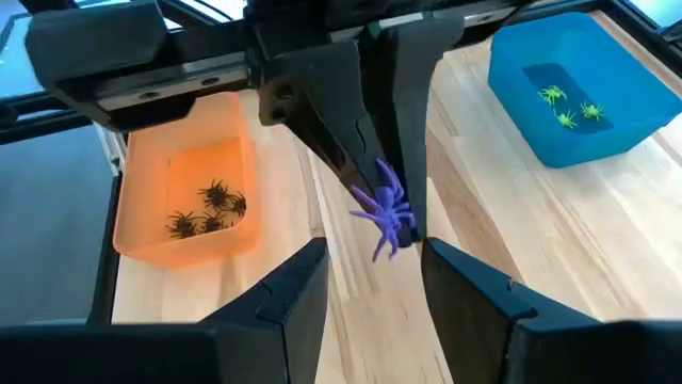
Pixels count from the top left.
Query: How far forward, along the gripper's axis, is the tiny yellow-green plastic spider located at (590, 110) from the tips of the jaws? Use millimeters.
Result: 342
Query: Which way, and how far, should the hand shift sideways to be centered on the tiny yellow-green plastic spider located at (590, 110)? Use millimeters. Positive means left.
Result: -292
